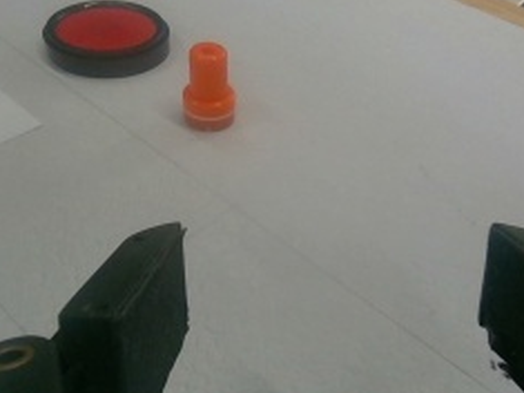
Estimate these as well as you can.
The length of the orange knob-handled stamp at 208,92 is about 40 millimetres.
